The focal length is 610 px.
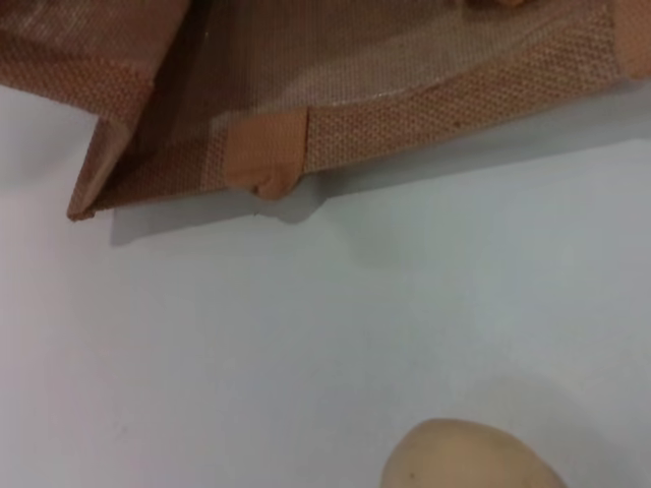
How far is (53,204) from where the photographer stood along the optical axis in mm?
348

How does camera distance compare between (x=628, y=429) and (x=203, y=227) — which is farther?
(x=203, y=227)

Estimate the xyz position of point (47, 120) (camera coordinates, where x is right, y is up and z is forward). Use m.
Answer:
(-0.172, 0.076, 0.376)

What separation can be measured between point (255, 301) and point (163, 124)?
4.04 inches

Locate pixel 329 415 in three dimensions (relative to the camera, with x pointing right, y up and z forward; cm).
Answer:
(-0.1, -6.8, 24.7)

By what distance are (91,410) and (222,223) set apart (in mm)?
106

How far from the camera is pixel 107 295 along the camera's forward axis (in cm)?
31.1

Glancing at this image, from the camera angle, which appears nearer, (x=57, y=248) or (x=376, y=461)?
(x=376, y=461)

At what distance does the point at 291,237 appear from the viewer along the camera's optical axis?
284mm

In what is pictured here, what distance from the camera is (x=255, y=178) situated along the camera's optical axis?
10.68 inches

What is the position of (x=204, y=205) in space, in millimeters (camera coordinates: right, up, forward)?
(-64, 20, 309)

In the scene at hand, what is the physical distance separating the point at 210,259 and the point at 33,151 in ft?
0.51

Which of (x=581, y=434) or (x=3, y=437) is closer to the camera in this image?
(x=581, y=434)

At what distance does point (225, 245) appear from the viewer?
0.969 feet

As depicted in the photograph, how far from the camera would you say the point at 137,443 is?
0.28 m

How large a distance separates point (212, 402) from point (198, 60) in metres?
0.17

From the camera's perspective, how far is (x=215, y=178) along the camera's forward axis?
28.1cm

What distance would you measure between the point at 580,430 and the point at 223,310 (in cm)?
15.6

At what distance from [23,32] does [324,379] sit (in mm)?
173

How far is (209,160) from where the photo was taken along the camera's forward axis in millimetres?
287

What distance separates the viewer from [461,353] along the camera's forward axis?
23.7 centimetres
